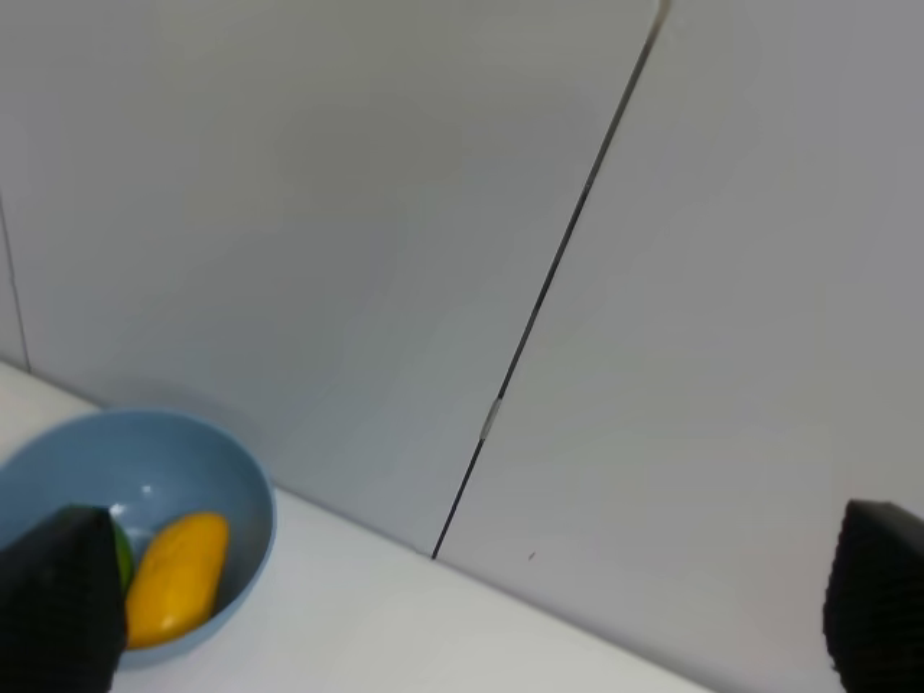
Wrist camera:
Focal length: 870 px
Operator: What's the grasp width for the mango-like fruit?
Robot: About 5.6 cm.
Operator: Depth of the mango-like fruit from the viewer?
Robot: Roughly 61.0 cm from the viewpoint.
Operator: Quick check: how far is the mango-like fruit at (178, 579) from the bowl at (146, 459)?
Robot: That's roughly 12.1 cm.
